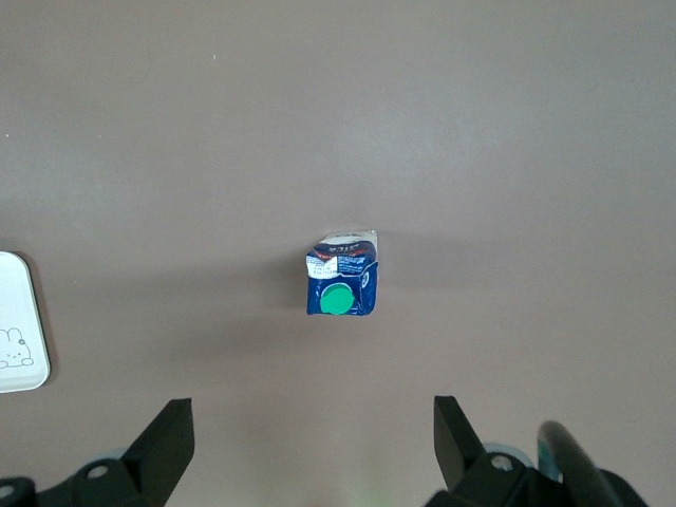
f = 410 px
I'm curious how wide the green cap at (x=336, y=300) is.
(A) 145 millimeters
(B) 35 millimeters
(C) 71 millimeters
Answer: B
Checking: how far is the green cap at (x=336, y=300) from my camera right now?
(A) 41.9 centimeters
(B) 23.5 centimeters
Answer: A
